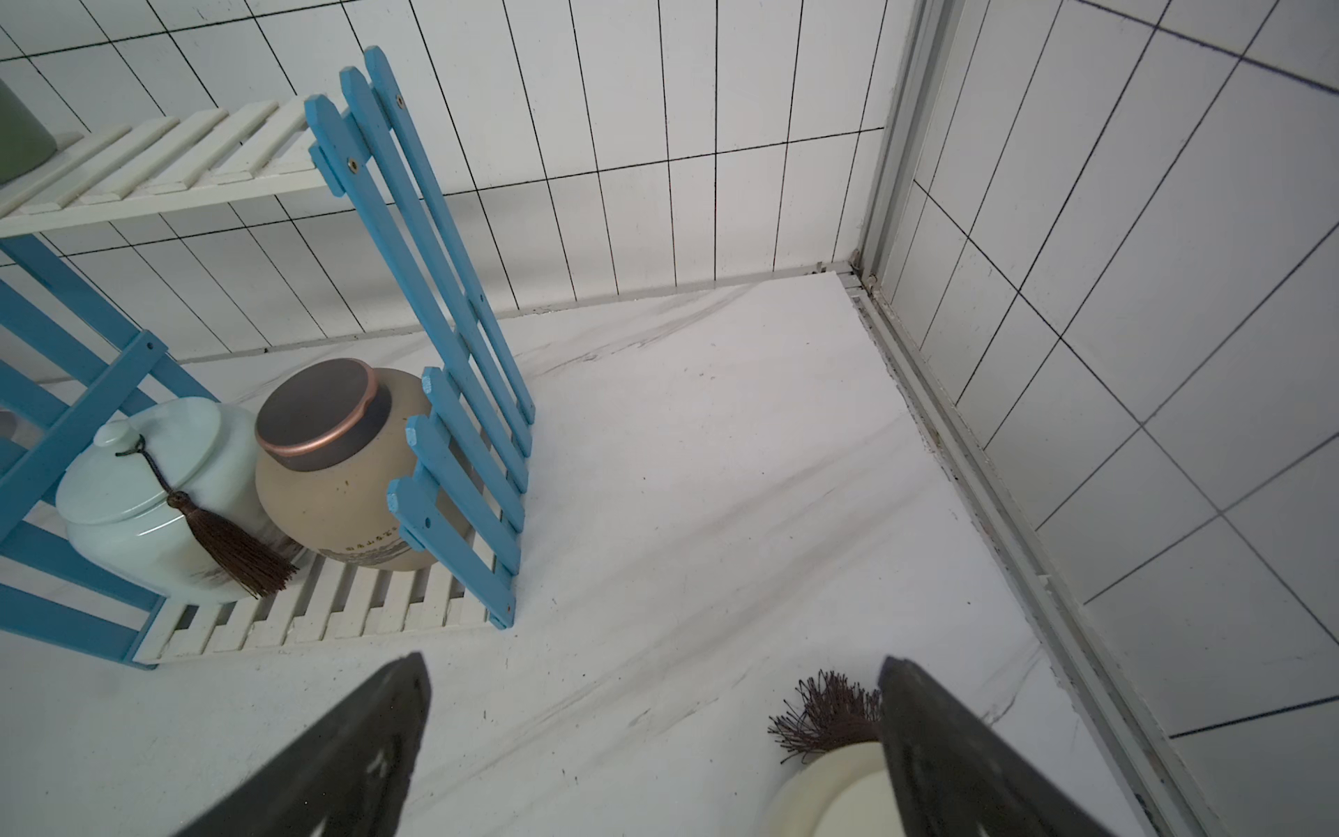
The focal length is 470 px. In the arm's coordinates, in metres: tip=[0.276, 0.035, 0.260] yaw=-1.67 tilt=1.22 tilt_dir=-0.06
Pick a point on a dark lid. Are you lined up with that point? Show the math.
Dark lid: pixel (328, 408)
Where the gripper would land if lowered straight down: (692, 818)
Error right in the picture ≈ -0.205 m
Error up in the picture ≈ 0.165 m
Picture right, in the arm's axes = (cos(yaw), sin(yaw)) = (cos(-1.67), sin(-1.67)) = (-0.099, -0.995)
Picture up, in the arm's axes = (-sin(yaw), cos(yaw)) = (0.995, -0.099)
Move = error right * picture right + error up * picture up = -0.205 * (-0.099, -0.995) + 0.165 * (0.995, -0.099) = (0.184, 0.188) m
Goal = tip + move = (0.276, 0.035) + (0.184, 0.188) = (0.460, 0.223) m
Length of the move = sqrt(0.184^2 + 0.188^2) = 0.263 m
Lined up (within 0.02 m)? 0.263 >= 0.02, so no
